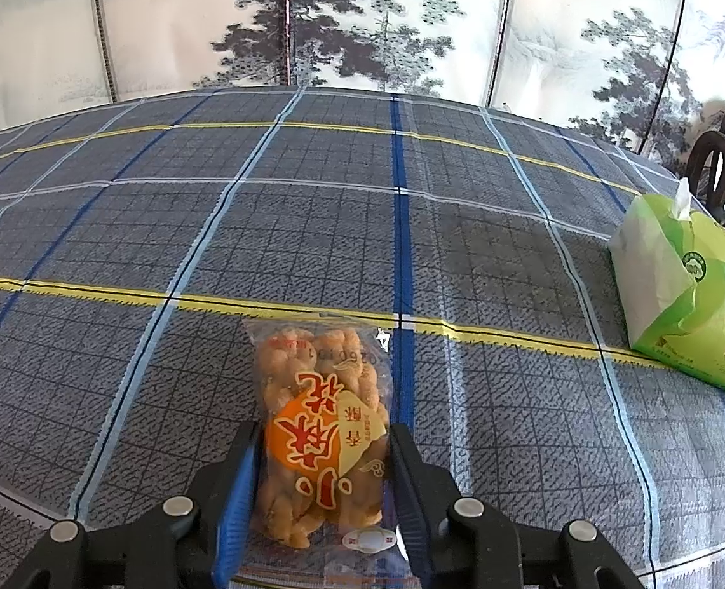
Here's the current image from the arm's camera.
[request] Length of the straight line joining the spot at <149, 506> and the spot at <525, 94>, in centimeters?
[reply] 106.5 cm
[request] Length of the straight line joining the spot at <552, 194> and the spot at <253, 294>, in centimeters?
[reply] 23.9 cm
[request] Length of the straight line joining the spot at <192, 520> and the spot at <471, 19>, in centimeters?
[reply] 98.5 cm
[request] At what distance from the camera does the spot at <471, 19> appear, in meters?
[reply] 0.711 m
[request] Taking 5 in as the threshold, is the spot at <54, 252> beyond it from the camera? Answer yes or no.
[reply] yes
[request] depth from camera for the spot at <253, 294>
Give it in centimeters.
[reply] 16.8 cm
